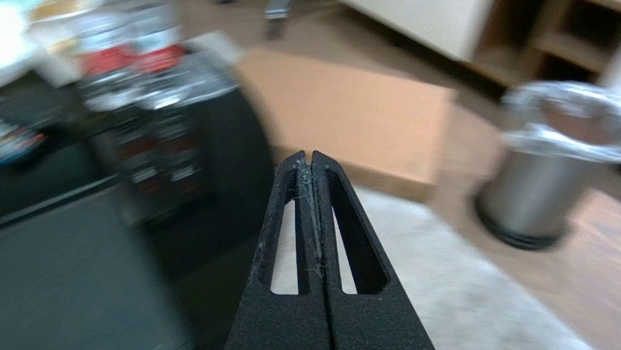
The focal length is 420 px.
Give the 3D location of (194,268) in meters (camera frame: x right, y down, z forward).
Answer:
(-0.119, 0.096, 0.413)

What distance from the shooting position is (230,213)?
47.0cm

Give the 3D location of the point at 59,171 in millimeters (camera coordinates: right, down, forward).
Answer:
(-321, -5, 506)

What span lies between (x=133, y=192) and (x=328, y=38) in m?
1.429

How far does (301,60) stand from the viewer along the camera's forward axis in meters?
1.461

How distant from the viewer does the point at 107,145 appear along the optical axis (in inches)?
21.34

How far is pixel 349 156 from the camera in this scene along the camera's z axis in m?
1.122

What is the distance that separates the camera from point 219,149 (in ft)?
1.804

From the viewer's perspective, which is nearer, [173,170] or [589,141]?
[173,170]

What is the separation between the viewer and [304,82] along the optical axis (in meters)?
1.368

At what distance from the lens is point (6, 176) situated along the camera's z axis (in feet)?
1.626

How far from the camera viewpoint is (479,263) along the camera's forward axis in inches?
38.99

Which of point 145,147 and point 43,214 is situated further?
point 145,147

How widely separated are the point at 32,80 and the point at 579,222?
1.238m

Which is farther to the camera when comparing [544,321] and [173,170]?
[544,321]

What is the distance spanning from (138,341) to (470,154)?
113.0 cm

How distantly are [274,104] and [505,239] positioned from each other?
2.368 feet
